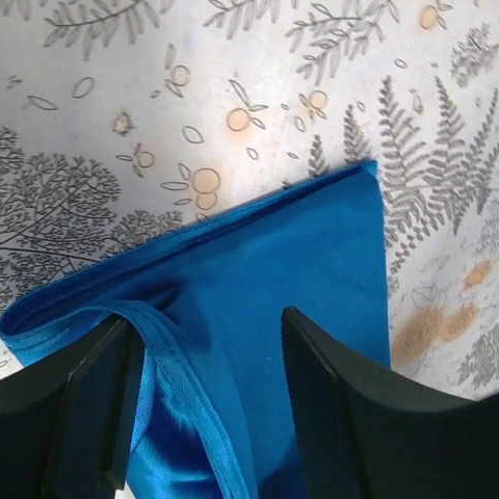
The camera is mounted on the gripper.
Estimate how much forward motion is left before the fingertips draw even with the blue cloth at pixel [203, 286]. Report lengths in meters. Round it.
approx. 0.02 m
